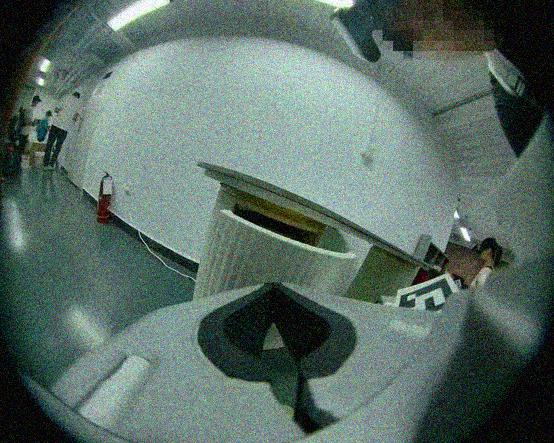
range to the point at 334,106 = 28.2 inches
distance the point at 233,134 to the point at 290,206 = 31.9 inches
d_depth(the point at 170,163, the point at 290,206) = 21.1 inches
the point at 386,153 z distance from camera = 30.9 inches
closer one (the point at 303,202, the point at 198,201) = the point at 303,202
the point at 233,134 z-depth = 28.6 inches
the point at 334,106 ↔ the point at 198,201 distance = 45.7 inches
